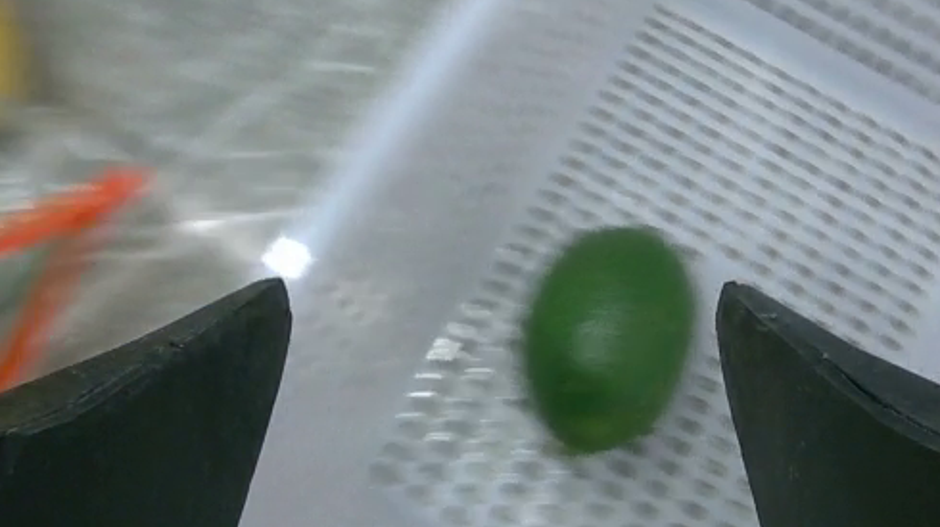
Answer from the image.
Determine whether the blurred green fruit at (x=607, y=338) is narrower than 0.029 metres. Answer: no
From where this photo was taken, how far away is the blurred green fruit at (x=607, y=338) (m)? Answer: 0.264 metres
